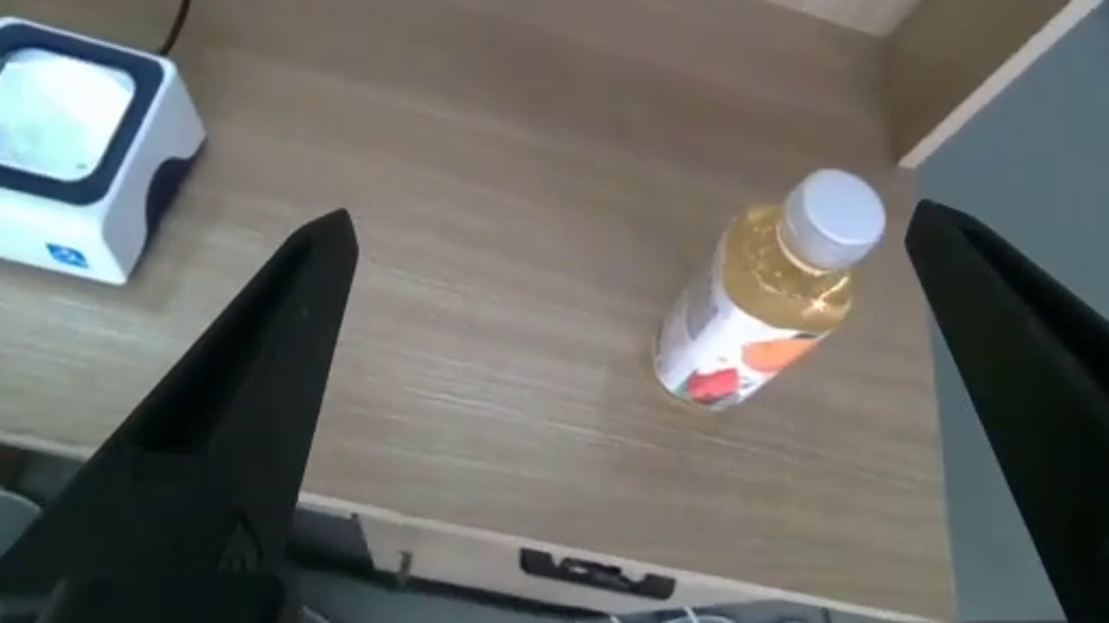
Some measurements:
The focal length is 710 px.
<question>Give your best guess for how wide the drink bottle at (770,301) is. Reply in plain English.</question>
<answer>6.5 cm</answer>
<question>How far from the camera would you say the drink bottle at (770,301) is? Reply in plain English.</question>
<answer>Around 32.1 cm.</answer>
